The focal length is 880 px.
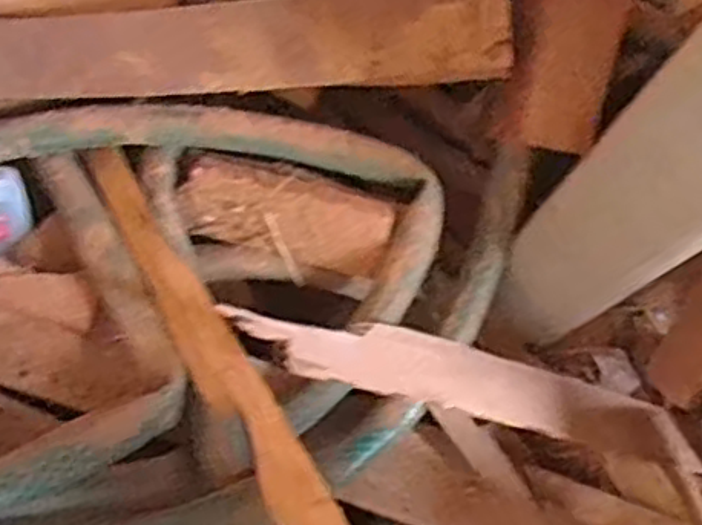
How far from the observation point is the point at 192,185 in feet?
1.328

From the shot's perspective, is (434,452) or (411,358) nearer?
(411,358)

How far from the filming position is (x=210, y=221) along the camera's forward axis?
0.413m

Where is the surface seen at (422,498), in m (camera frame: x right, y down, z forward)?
(0.033, 0.111, 0.421)

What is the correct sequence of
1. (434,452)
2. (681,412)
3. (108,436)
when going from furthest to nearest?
(681,412) → (434,452) → (108,436)

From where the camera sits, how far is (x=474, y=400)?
395 mm

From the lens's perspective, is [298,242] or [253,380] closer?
[253,380]

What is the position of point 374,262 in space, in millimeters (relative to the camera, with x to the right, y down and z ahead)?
(11, 0, 399)

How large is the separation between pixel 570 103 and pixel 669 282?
17.9cm

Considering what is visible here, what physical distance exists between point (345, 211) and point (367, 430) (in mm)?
99

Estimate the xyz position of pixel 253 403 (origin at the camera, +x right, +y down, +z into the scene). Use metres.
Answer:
(-0.039, 0.057, 0.353)

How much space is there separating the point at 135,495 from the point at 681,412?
0.307 m

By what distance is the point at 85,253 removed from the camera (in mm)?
392

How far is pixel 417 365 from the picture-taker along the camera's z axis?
383 millimetres

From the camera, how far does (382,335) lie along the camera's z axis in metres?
0.381

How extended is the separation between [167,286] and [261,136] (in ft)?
0.263

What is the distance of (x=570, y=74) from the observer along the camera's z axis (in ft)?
1.231

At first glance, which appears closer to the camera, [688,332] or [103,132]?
[103,132]

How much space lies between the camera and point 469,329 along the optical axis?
410 mm

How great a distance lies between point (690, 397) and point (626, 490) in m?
0.078

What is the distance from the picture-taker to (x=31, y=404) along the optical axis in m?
0.395

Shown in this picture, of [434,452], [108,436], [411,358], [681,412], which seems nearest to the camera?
[108,436]

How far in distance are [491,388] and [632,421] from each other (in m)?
0.107
